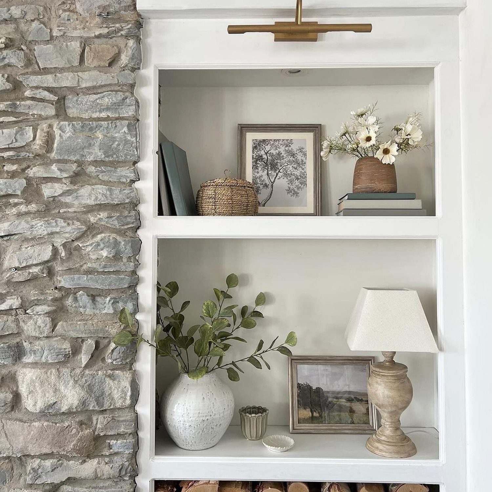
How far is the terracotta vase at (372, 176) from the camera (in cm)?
157.7
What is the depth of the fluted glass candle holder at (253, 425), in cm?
159.0
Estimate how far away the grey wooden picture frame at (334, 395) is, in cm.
168.9
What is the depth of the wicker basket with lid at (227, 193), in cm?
154.4
